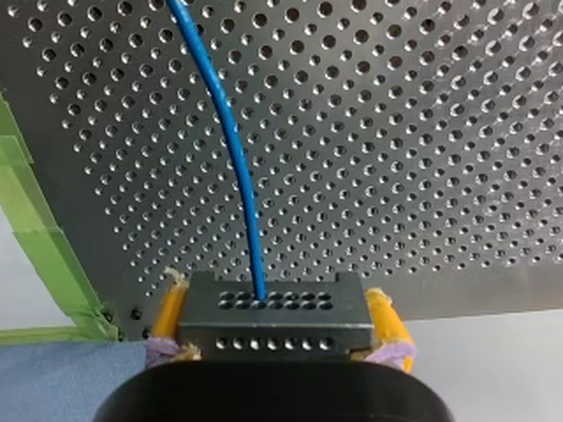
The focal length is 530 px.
Query: I'm trying to tell which is farther from the camera, the surface at column 50, row 257 or the surface at column 83, row 155.
Result: the surface at column 50, row 257
Query: What's the z-distance of the surface at column 78, row 329 from the camera? (Unit: centimetres) No need to be exact.
Result: 53 cm
Query: What's the distance from my viewpoint to the surface at column 442, row 181? (Unit: centimetres) No need to be exact.
Result: 40 cm
Query: From where the camera is, is the surface at column 268, row 81 the more distant one compared to the surface at column 479, row 364? True or false?
Result: false
Query: How far off is the surface at column 150, row 72 from the surface at column 83, row 155? (Unit: centimetres) No need to be exact.
Result: 9 cm
Query: Estimate depth: the surface at column 150, row 72. (Unit: centimetres) No need to be exact.
Result: 36 cm
Query: How long would a straight line from the surface at column 268, row 81 to the surface at column 50, row 257 be? (Unit: centimetres) No need to be exact.
Result: 26 cm
